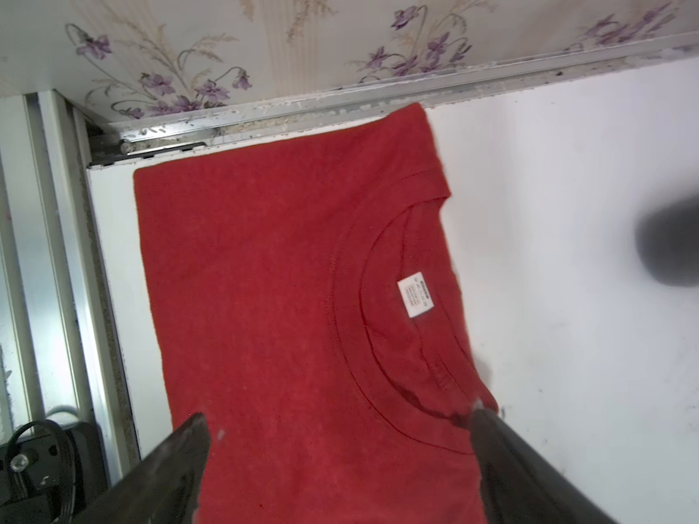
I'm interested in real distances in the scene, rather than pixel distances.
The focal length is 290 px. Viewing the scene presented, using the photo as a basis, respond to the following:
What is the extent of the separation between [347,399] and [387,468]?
50 millimetres

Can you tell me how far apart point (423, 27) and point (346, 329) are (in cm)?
23.3

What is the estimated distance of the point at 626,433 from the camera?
0.250 m

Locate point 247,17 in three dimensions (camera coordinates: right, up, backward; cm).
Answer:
(-6.8, 15.2, -19.1)

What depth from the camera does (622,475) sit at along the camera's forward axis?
248 millimetres

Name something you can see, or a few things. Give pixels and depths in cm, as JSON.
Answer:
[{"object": "aluminium frame rail", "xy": [338, 97], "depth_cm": 28.4}]

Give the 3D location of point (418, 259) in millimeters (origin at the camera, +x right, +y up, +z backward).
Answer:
(50, 2, -214)

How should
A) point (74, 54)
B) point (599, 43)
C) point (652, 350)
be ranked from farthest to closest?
point (599, 43) > point (652, 350) > point (74, 54)

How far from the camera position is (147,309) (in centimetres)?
20.7

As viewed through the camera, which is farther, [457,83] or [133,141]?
[457,83]

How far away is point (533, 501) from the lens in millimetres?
68

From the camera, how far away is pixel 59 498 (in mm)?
182

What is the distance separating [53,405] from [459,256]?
309mm

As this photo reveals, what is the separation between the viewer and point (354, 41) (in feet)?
0.766

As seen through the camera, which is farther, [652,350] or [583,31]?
[583,31]

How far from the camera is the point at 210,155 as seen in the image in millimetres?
197

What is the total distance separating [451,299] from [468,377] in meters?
0.053

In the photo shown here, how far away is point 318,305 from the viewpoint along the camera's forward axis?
0.204 meters
